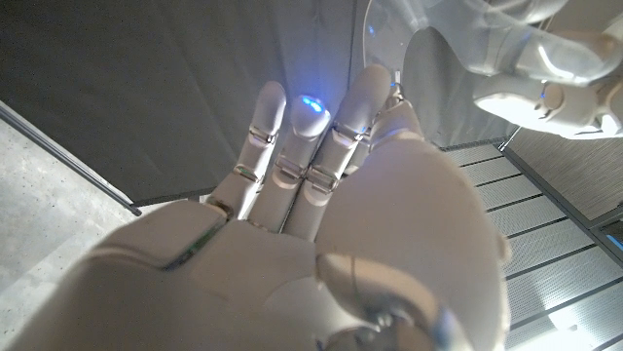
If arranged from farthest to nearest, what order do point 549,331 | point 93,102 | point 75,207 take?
point 549,331 → point 75,207 → point 93,102

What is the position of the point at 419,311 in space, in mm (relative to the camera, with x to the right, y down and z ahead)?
(23, 26, 48)

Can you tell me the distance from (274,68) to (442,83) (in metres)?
0.513

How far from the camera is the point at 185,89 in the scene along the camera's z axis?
502 millimetres

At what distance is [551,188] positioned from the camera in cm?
165.1

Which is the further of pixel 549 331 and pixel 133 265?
pixel 549 331

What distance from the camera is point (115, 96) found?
1.584 ft

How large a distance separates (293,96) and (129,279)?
0.576 metres

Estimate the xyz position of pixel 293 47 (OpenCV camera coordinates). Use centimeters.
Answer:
(-4.9, -28.1, 48.5)

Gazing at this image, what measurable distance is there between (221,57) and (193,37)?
0.057 m

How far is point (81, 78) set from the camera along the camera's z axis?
0.444 m

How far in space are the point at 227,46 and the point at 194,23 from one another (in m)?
0.064

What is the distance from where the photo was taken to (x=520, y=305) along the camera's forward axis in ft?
4.194

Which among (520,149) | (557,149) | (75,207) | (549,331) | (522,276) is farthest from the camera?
(520,149)

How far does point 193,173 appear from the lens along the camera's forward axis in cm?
70.2

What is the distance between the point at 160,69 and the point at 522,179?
2.391m

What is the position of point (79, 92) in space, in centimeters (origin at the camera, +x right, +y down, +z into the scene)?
(-50.4, -18.0, 46.2)

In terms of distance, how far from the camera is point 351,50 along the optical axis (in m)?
0.521

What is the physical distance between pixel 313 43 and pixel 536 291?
182.3cm

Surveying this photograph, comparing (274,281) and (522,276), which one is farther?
(522,276)

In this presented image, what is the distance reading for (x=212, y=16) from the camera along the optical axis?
41.2cm

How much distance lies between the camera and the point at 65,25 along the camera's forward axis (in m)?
0.380

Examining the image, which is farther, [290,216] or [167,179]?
[167,179]
